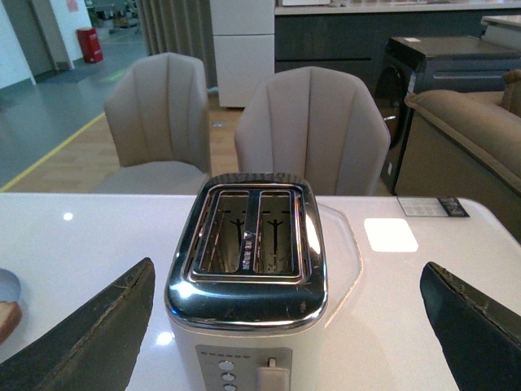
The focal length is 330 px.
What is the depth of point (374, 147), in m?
1.023
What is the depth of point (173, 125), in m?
1.449
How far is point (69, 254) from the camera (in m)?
0.611
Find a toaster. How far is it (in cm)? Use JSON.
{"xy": [247, 288], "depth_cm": 29.0}
